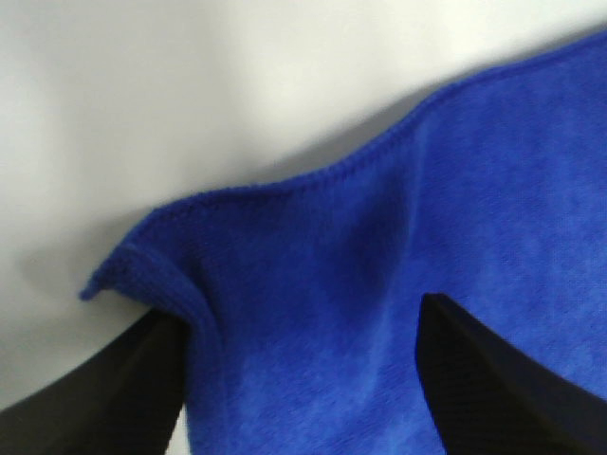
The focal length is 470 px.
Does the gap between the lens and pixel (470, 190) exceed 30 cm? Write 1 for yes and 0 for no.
0

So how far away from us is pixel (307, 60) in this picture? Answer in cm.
About 11.6 cm

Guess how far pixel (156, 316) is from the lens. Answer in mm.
About 104 mm

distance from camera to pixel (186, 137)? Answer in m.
About 0.110 m

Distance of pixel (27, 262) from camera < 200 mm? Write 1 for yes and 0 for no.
1

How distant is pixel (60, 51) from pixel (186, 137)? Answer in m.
About 0.031 m

